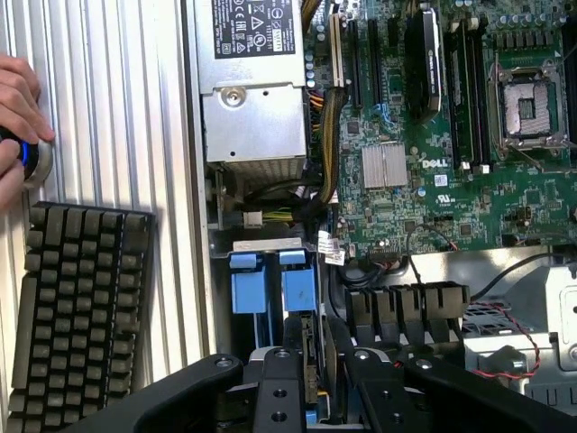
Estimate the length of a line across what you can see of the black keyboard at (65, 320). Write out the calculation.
Real span ≈ 12.0 cm
Endpoints: (19, 316), (139, 329)
Apparent span = √((139 − 19)² + (329 − 316)²) = 121 px
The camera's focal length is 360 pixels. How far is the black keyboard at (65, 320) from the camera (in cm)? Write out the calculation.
Depth = focal length × real span ÷ apparent span = 360 × 12.0 ÷ 121 = 35.7 cm
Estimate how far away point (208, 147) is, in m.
0.223
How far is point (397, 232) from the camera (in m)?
0.371
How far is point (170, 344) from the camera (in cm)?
39.4
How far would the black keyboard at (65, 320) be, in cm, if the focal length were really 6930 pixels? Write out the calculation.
Depth = focal length × real span ÷ apparent span = 6930 × 12.0 ÷ 121 = 687.3 cm
